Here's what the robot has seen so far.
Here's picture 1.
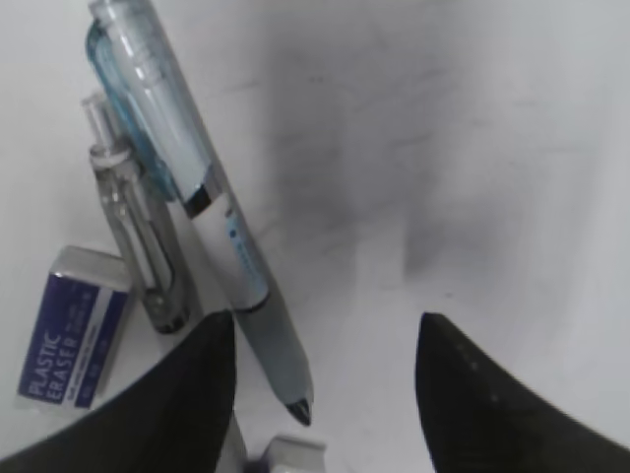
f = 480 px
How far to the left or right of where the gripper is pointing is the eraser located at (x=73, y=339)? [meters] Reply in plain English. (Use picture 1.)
Estimate: 0.07 meters to the left.

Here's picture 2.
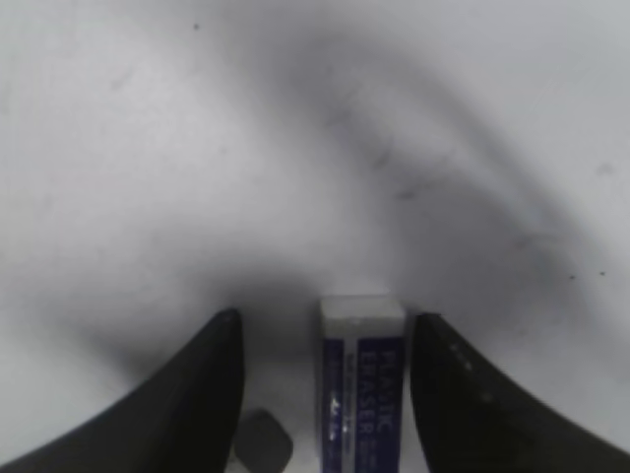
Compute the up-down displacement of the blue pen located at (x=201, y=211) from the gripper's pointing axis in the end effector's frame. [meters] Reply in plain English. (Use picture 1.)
You need 0.03 meters up.

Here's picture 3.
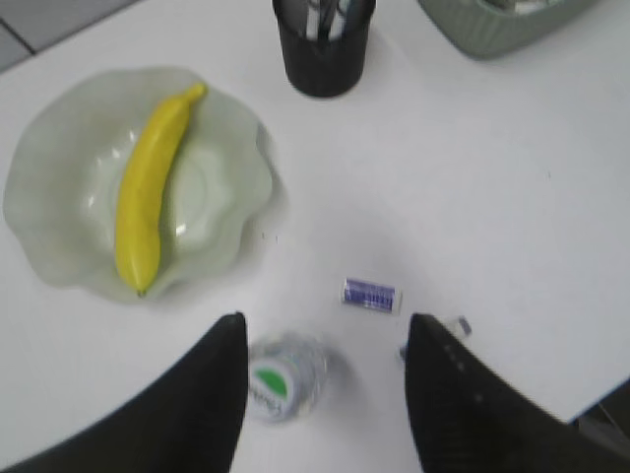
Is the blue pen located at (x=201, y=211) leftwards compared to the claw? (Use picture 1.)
Yes

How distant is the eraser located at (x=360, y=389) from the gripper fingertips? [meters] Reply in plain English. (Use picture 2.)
Distance is 0.01 meters.

